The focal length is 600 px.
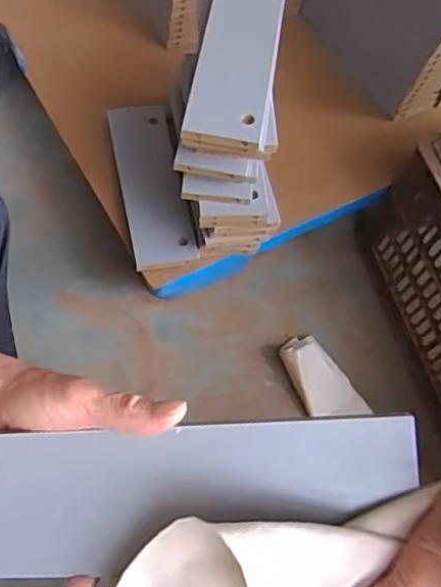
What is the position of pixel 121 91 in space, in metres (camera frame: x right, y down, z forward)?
(-0.157, -0.308, 0.913)

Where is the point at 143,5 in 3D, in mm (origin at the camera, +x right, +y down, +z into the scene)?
(-140, -492, 1028)

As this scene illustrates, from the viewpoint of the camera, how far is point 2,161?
3.219 ft

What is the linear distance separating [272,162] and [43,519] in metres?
0.688

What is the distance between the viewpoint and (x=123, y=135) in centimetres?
85.5

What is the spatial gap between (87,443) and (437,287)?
637mm

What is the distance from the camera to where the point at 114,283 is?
2.973ft

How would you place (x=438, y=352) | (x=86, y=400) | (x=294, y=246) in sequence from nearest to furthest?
(x=86, y=400)
(x=438, y=352)
(x=294, y=246)

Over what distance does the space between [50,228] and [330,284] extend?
447mm

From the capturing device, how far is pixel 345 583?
0.980 feet

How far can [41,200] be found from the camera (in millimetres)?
945

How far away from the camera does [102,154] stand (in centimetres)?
87.5

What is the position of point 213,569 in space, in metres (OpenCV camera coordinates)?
(-0.006, 0.141, 0.304)

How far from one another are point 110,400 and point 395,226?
719mm

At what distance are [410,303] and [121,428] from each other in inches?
26.40

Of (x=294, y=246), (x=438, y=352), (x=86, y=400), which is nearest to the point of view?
(x=86, y=400)

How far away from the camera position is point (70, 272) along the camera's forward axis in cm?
89.8

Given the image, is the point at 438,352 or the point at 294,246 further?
the point at 294,246

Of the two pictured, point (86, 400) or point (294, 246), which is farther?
point (294, 246)

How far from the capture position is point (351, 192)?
884 mm

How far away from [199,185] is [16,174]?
43.1 cm

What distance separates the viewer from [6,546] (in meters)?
0.329
